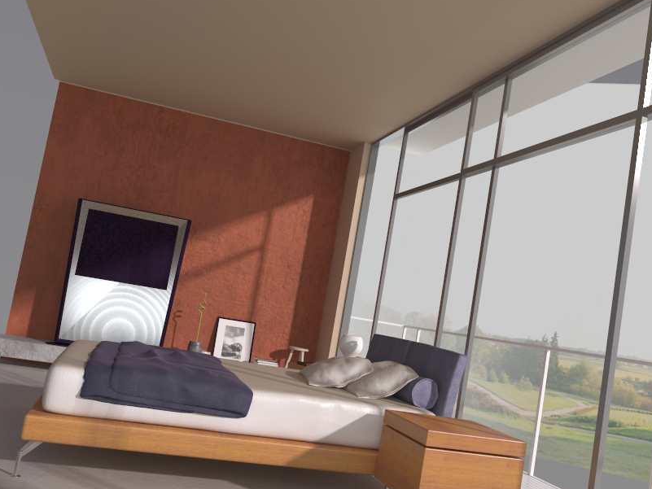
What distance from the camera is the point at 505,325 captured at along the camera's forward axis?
953 inches

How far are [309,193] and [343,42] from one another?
350cm

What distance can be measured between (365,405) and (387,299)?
72.1 ft

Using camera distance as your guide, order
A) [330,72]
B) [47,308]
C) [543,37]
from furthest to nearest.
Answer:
[47,308]
[330,72]
[543,37]

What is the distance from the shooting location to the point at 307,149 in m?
9.04

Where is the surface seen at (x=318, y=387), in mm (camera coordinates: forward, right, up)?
(4686, -47, -929)

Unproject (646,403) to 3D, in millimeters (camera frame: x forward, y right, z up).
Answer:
(22048, 10005, -4980)

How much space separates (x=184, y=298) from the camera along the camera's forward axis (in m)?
8.55

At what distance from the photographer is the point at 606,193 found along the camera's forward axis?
23.5 metres

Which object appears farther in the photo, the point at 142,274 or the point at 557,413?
the point at 557,413

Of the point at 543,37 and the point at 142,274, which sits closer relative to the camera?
the point at 543,37

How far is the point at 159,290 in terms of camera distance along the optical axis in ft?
26.4

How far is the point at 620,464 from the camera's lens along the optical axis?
22.1 metres

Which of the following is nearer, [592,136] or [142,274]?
[592,136]

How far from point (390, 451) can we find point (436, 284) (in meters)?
21.8

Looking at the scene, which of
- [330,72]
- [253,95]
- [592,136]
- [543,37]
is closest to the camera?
[592,136]

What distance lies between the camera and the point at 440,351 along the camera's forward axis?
4.74m

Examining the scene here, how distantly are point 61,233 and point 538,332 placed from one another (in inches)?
737

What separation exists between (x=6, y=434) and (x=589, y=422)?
21.4m

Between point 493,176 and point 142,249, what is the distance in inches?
166

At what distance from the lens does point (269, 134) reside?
892cm

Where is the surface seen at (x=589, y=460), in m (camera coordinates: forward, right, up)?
(22.46, 8.35, -6.86)

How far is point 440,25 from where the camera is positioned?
16.5 ft
